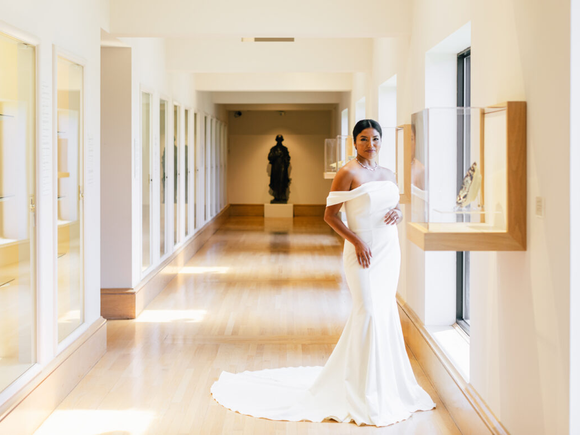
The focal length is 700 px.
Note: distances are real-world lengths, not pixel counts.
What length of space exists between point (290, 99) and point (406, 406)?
11.8 meters

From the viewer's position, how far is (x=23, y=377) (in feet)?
12.5

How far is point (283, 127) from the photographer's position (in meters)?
20.2

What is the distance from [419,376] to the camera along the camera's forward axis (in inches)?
189

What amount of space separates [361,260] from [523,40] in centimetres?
160

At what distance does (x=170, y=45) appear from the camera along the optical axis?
28.2 feet

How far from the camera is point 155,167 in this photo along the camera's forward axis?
8195 millimetres

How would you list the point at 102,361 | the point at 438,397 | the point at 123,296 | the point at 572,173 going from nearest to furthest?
the point at 572,173, the point at 438,397, the point at 102,361, the point at 123,296

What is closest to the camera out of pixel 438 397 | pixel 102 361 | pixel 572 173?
pixel 572 173

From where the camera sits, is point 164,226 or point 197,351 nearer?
point 197,351

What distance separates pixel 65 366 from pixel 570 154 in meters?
3.35

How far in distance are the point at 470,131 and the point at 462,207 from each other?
0.34 meters

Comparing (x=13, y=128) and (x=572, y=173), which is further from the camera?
(x=13, y=128)

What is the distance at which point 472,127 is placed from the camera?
10.2 ft

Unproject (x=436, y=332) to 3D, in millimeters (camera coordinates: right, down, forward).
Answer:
(1060, 831, 5029)

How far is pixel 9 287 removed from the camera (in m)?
3.65

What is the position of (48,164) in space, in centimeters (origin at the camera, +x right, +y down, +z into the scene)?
(-145, -32, 421)

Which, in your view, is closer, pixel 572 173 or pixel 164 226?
pixel 572 173

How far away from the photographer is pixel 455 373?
13.2 feet

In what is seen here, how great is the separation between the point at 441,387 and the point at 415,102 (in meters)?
2.31

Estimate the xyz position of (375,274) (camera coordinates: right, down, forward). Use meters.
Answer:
(0.49, 0.33, 4.06)

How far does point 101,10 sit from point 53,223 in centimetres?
202

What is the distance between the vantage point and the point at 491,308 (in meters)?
3.44
